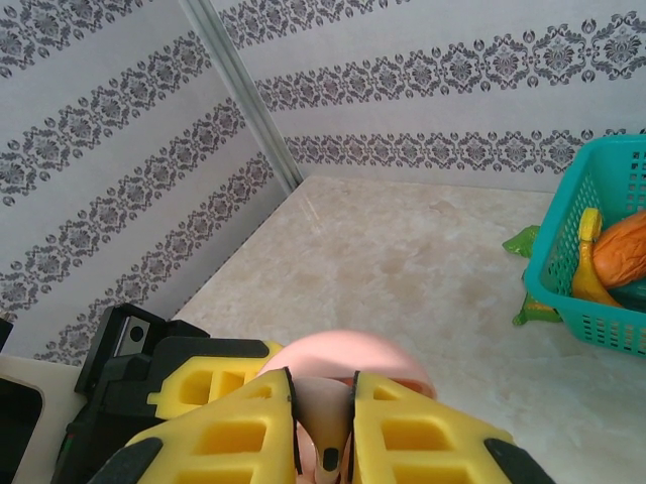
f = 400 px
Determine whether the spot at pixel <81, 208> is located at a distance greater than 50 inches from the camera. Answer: Nope
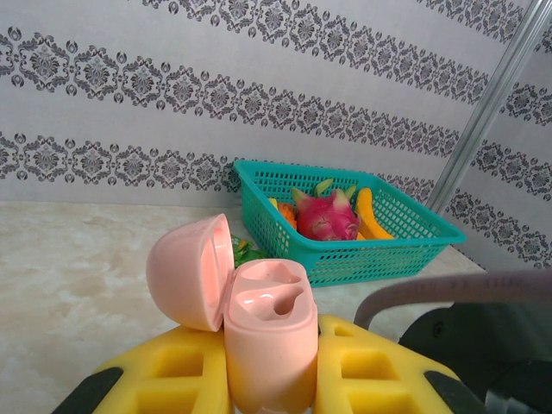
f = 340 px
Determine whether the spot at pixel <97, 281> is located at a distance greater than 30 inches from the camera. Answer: Nope
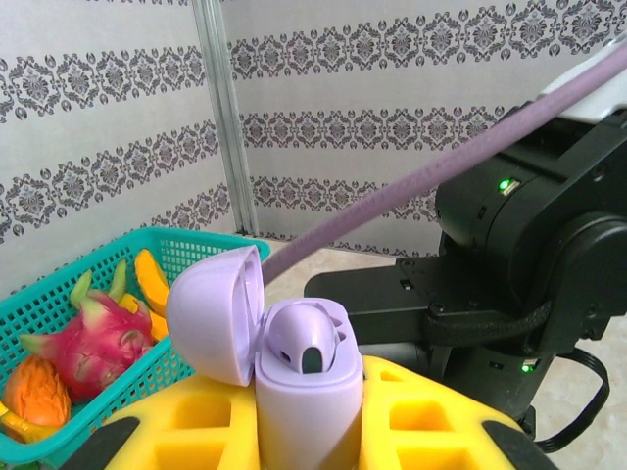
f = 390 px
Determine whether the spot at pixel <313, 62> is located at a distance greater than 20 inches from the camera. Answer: Yep
